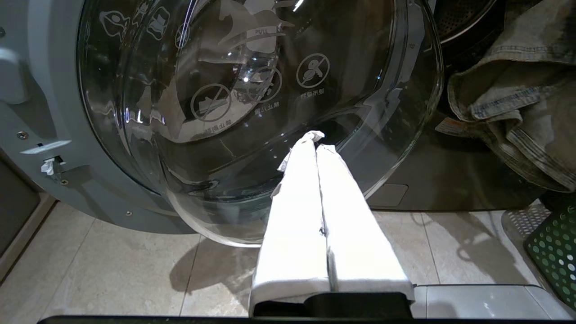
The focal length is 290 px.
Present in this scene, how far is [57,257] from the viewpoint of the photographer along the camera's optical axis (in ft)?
2.673

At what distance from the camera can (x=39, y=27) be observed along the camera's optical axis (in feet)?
0.716

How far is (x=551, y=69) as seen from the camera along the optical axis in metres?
0.509

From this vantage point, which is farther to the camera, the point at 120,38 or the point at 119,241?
the point at 119,241

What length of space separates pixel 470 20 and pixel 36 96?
1187mm

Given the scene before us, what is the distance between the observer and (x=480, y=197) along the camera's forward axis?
85.1 centimetres

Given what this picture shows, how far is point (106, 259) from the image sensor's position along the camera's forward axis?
2.650ft

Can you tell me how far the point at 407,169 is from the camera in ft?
2.476

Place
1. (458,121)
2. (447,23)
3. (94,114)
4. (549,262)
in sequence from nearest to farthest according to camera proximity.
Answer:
(94,114)
(458,121)
(549,262)
(447,23)

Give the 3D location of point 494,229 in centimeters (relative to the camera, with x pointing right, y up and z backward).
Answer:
(62.1, -19.9, -87.9)

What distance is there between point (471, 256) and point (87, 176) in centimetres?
93.1

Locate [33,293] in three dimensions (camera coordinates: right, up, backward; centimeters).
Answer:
(-66.6, -33.8, -75.9)

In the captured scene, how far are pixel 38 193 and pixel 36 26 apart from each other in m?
0.873

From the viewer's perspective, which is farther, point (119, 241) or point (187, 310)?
point (119, 241)

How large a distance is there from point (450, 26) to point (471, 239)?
2.344 ft

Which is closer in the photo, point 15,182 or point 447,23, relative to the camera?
point 15,182

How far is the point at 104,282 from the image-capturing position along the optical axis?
77.0 cm

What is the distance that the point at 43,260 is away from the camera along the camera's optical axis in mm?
811

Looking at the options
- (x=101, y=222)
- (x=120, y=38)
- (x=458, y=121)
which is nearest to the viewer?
(x=120, y=38)

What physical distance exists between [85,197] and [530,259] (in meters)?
1.058

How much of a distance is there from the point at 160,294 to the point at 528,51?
3.062ft

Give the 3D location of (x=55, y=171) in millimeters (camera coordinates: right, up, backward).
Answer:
(-225, -7, -281)

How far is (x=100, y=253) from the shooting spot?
819mm
